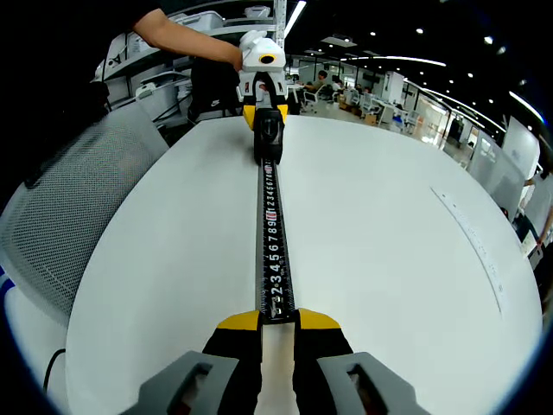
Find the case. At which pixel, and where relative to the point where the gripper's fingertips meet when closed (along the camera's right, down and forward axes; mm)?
(266, 131), offset (-23, -194, 124)

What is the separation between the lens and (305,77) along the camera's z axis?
437.5cm

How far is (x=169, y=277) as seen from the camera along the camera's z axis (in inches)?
5.51

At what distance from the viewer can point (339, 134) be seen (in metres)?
0.436

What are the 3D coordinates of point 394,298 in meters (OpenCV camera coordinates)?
(0.107, 0.073, 0.135)

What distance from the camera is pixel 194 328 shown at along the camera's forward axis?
113 mm

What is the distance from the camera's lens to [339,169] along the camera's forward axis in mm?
288

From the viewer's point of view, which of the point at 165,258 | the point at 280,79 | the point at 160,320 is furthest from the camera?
the point at 280,79

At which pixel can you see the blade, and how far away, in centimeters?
(273,251), 15.2 centimeters

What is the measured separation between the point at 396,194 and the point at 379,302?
7.48 inches

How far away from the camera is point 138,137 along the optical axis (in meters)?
0.281

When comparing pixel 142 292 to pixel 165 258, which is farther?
pixel 165 258

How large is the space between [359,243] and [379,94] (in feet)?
20.472

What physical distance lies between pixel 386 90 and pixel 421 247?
6.189 m

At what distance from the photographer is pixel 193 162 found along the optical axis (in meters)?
0.296

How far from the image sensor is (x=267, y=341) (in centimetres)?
11.1

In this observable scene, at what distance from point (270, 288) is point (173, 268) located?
9.6cm

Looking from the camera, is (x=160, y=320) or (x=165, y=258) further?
(x=165, y=258)

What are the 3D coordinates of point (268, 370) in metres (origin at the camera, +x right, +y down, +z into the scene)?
(-0.007, 0.104, 0.095)
